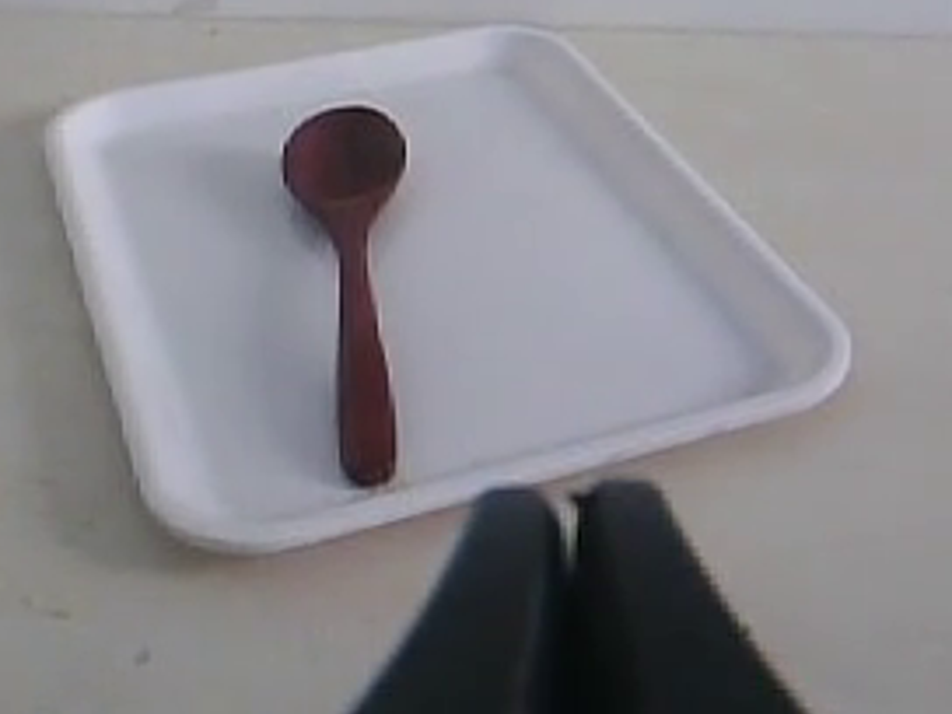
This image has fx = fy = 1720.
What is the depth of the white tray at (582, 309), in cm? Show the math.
True span ~ 19.4 cm
Edges: (104, 346), (707, 189)
Apparent span = sqrt((707 - 104)**2 + (346 - 189)**2) = 623 px
Distance = focal length * true span / apparent span = 1720 * 19.4 / 623 = 53.6 cm
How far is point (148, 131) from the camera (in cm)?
61.8
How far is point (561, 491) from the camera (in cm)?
43.8
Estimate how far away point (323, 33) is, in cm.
69.7
